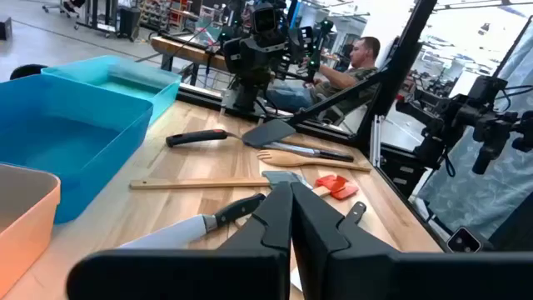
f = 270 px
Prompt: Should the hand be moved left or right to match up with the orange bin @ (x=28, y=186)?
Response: left

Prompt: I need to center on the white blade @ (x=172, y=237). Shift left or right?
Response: left

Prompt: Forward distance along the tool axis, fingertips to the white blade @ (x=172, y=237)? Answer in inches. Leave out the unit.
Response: 5.7

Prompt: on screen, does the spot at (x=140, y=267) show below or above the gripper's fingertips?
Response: below

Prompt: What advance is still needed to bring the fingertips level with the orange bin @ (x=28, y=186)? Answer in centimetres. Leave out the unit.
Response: 10.7

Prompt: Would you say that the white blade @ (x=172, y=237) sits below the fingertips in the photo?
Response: yes

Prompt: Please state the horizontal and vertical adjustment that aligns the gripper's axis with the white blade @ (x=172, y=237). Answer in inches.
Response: 4.5 to the left, 5.1 down

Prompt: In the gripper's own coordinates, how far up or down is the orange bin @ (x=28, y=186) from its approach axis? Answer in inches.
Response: 1.9 down

